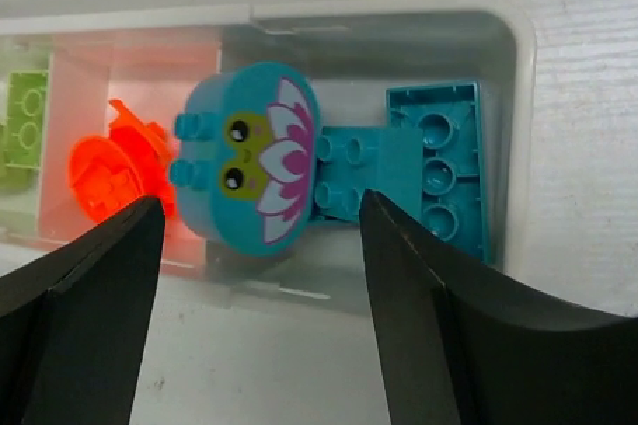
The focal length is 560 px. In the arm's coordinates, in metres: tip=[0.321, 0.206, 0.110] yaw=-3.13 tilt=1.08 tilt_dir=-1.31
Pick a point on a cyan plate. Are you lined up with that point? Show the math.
Cyan plate: pixel (439, 159)
Where the gripper would land, going straight down: (321, 208)
Offset right in the image ~ 0.037 m
Offset up in the image ~ 0.017 m
Image right, in the arm's axes = (cos(yaw), sin(yaw)) = (cos(-3.13), sin(-3.13)) = (-1.000, -0.012)
Image up, in the arm's axes = (-sin(yaw), cos(yaw)) = (0.012, -1.000)
Move = offset right * image right + offset up * image up = 0.037 * (-1.000, -0.012) + 0.017 * (0.012, -1.000) = (-0.037, -0.017) m
Target = tip + move = (0.321, 0.206) + (-0.037, -0.017) = (0.284, 0.189) m
Length of the move = sqrt((-0.037)**2 + (-0.017)**2) = 0.041 m
Lined up (within 0.02 m)? 0.041 >= 0.02, so no
